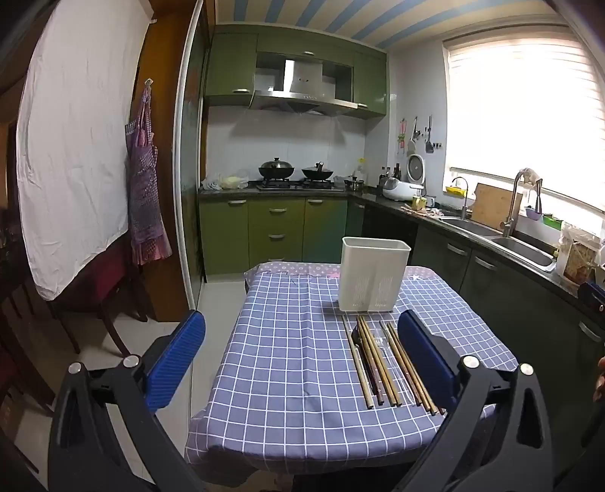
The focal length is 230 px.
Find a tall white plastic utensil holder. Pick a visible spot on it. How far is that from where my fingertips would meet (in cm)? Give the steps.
Where the fingertips would meet: pixel (299, 308), depth ~ 13.1 cm
Tall white plastic utensil holder: pixel (373, 265), depth ~ 46.6 cm
Forward = object depth - fingertip depth = 46.6 - 13.1 = 33.5 cm
Right of the fingertips ~ 15.1 cm
Down from the fingertips ~ 0.1 cm
Distance = sqrt(forward**2 + right**2 + down**2) = sqrt(33.5**2 + 15.1**2 + 0.1**2) = 36.7 cm
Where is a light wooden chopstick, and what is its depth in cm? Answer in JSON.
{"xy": [351, 346], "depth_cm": 40.3}
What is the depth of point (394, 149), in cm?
206.8
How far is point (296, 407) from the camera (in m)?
0.28
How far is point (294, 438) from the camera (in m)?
0.23
